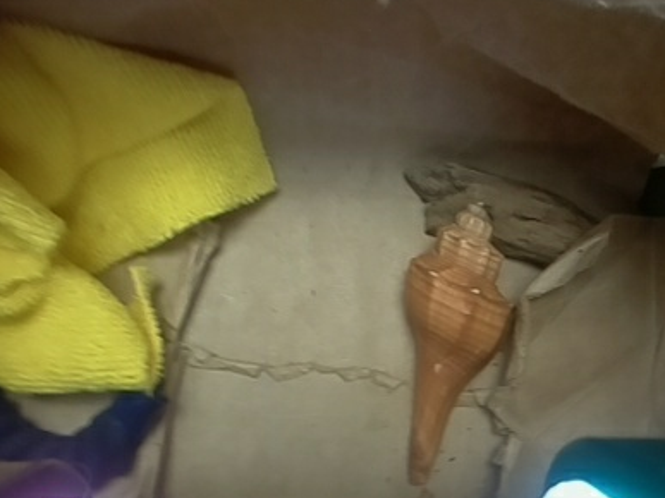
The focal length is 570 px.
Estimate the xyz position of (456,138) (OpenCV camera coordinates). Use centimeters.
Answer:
(3.9, -3.5, 18.5)

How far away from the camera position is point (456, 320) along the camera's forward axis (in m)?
0.161

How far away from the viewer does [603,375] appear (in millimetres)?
178

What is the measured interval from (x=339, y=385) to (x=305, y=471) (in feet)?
0.094

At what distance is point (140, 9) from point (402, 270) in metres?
0.107

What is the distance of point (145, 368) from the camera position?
0.146 meters

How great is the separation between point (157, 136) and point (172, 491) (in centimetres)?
10.8

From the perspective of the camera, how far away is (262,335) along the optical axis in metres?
0.179

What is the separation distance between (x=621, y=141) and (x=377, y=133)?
7.4cm

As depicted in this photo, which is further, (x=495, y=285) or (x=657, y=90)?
(x=495, y=285)

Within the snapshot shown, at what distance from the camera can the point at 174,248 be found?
0.178 meters

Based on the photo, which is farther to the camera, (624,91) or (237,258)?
(237,258)

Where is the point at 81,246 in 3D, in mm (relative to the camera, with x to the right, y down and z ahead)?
(-75, -1, 165)

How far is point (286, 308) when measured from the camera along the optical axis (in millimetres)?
181

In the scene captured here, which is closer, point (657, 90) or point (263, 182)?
point (657, 90)

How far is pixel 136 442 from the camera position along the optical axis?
0.159 meters

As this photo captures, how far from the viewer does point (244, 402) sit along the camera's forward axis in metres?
0.174

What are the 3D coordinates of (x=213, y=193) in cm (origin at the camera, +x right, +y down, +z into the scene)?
(-3.5, -1.7, 16.9)

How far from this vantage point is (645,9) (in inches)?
3.76

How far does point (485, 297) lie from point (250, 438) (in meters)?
0.083

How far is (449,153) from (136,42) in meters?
0.100
